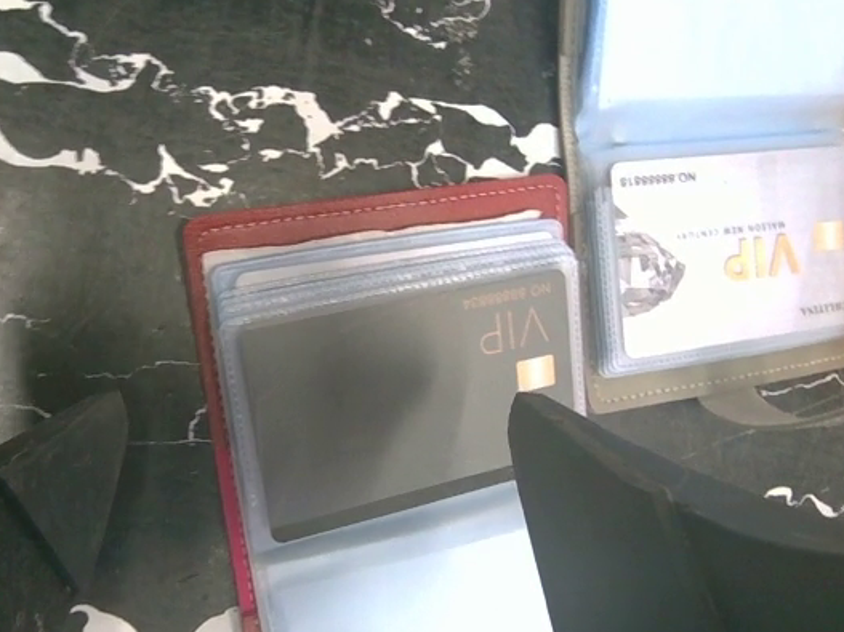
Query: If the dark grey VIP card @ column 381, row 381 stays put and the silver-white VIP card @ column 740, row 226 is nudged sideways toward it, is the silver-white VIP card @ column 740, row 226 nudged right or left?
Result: left
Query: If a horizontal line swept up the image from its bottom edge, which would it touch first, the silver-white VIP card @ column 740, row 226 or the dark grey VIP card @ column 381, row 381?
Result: the dark grey VIP card
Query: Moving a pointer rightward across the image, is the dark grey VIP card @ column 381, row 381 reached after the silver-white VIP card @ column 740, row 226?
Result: no
